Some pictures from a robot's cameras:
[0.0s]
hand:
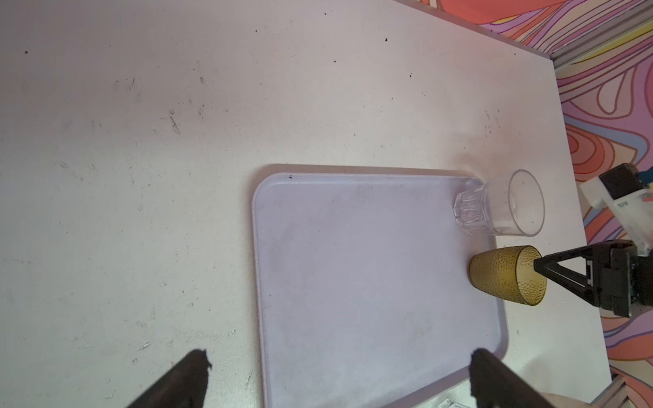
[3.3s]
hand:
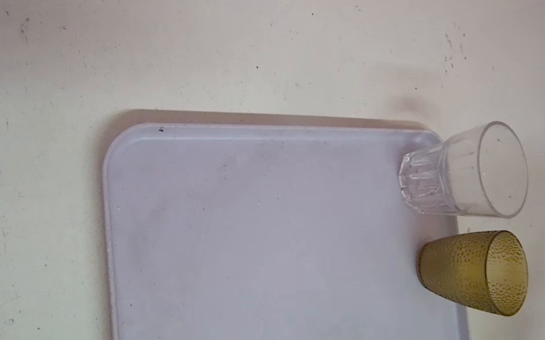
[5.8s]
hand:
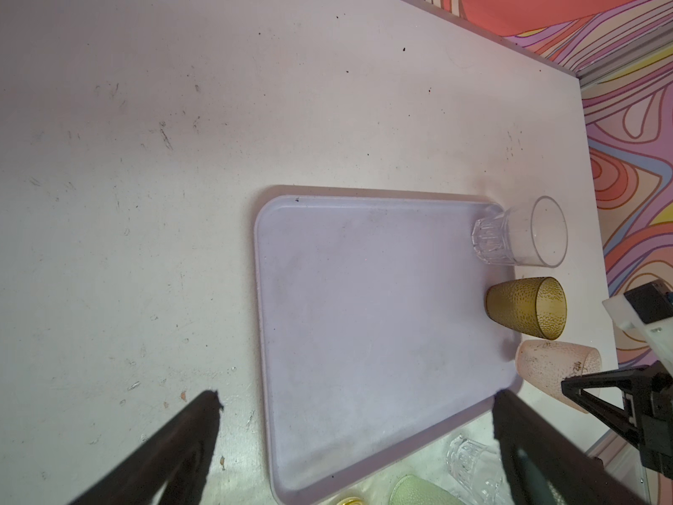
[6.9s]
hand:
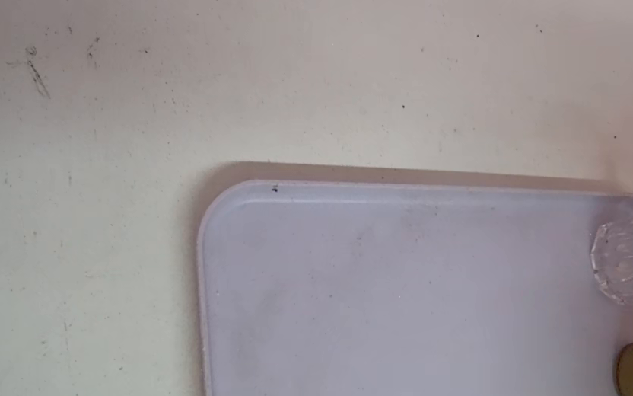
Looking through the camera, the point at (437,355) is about 31.0 centimetres away.
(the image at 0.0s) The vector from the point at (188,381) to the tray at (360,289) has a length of 25.3 centimetres.
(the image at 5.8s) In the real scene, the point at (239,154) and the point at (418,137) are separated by 23.0 centimetres, point to point.
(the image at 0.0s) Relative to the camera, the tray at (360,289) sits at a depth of 31.8 centimetres.
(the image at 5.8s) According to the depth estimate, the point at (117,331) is 22.0 centimetres from the camera.
